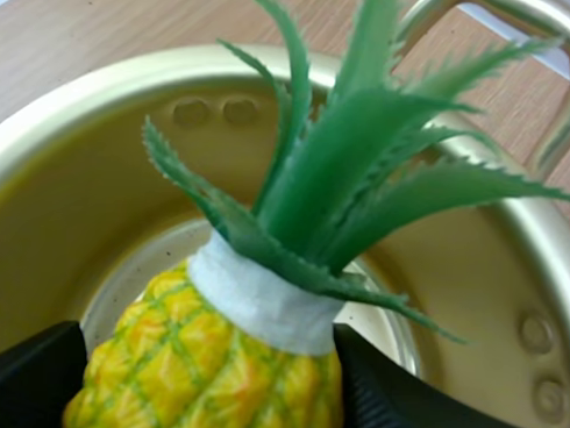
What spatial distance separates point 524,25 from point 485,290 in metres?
0.07

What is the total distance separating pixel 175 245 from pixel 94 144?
5.5 cm

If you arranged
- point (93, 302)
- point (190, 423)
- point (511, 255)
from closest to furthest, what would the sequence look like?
point (190, 423) < point (511, 255) < point (93, 302)

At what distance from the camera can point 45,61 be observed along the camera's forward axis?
0.20 meters

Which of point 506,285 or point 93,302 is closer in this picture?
point 506,285

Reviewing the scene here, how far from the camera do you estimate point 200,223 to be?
16.7 centimetres

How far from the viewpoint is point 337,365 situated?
9.6 centimetres

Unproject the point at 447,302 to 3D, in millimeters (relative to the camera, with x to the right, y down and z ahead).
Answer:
(50, 27, 141)

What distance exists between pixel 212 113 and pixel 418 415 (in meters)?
0.10

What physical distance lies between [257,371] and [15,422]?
0.05 m

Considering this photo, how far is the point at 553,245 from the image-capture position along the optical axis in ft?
0.34

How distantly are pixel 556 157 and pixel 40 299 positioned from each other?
0.15 m

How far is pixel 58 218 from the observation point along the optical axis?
0.419 feet

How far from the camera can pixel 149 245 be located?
163mm

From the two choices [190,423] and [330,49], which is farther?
[330,49]

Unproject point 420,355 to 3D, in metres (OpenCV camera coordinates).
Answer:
(0.046, 0.048, 0.156)

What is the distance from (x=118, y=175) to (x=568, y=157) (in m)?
0.19

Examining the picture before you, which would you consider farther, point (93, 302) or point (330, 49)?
point (330, 49)

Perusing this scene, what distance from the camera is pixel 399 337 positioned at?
15.9cm

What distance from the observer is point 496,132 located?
0.673 feet

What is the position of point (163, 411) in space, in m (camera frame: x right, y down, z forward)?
(-0.020, 0.033, 0.073)

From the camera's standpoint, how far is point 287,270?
0.275 feet

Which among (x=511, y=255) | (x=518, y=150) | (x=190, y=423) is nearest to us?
(x=190, y=423)
